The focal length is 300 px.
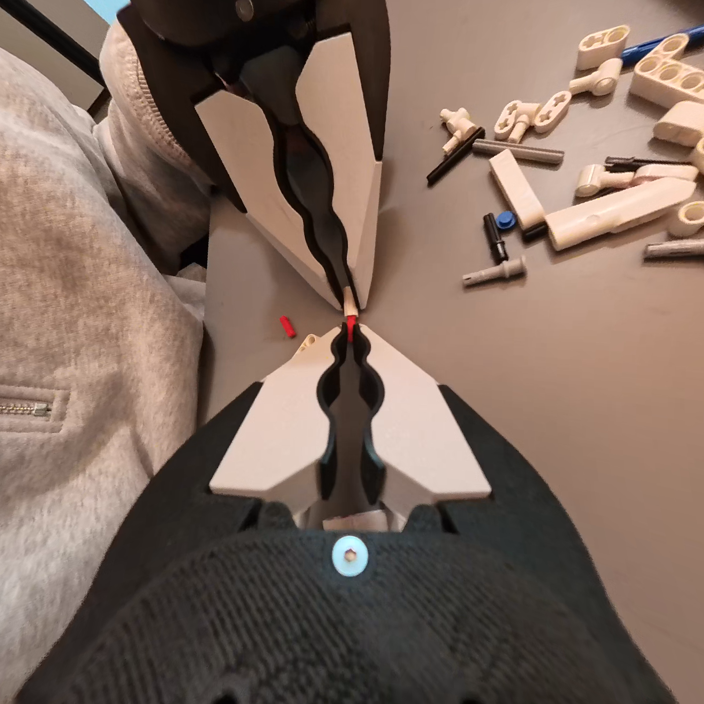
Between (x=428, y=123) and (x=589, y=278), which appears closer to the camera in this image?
(x=589, y=278)

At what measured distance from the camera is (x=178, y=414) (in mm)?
194

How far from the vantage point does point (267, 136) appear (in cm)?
11.8

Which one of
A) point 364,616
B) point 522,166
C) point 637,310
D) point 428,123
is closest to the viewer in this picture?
point 364,616

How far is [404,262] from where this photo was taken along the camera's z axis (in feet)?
0.49

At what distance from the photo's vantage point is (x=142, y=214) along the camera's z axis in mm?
283

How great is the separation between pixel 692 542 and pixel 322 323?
160 millimetres

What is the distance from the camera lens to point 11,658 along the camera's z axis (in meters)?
0.12

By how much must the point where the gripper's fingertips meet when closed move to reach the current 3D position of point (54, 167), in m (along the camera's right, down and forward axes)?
(-0.162, -0.086, 0.008)

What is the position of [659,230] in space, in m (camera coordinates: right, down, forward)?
(0.107, -0.042, 0.102)

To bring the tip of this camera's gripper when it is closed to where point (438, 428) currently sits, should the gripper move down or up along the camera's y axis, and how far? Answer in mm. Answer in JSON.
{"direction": "down", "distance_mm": 35}

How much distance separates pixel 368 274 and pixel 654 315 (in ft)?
0.35

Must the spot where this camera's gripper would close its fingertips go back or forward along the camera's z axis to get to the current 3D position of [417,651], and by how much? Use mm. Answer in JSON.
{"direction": "back", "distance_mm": 112}

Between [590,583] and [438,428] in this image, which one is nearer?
[590,583]

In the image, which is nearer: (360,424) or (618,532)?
(618,532)

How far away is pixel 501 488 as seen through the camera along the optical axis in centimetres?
6.5

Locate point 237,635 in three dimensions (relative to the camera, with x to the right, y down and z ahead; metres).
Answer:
(-0.016, 0.040, 0.041)

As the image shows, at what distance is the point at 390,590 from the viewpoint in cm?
4.6

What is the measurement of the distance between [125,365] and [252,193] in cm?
14.1

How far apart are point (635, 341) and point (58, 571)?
255mm

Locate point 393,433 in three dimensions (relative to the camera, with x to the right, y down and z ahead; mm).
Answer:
(11, 21, 77)

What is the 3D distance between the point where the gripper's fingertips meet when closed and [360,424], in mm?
51

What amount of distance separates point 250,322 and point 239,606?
176mm

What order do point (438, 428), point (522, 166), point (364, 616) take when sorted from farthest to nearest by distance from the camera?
point (522, 166) > point (438, 428) > point (364, 616)

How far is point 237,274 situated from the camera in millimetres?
220

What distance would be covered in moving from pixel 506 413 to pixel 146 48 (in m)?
0.19

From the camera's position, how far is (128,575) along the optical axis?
2.00 inches
